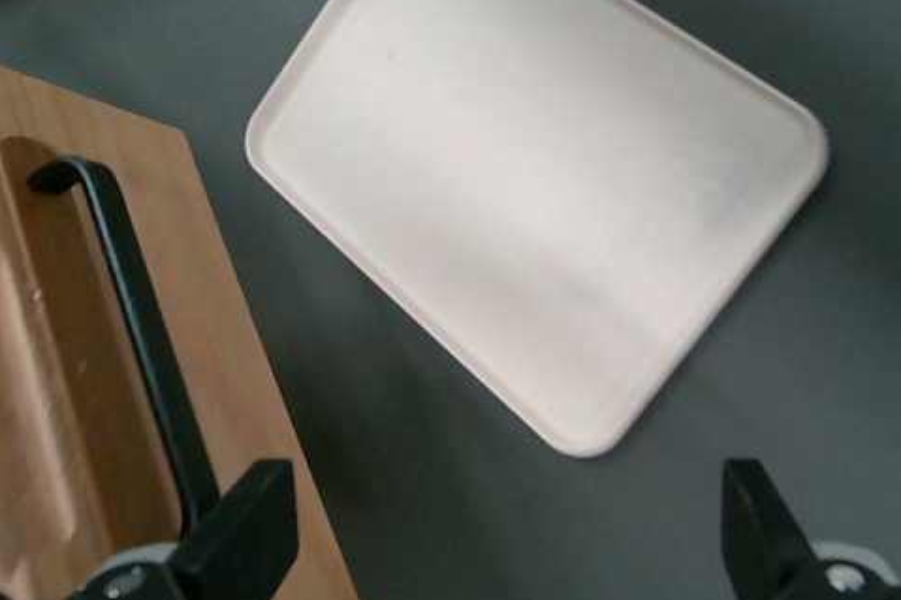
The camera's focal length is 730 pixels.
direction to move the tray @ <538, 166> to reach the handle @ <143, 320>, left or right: left
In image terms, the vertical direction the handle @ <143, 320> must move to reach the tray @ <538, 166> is up.
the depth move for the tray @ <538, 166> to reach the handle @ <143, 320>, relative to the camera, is closer
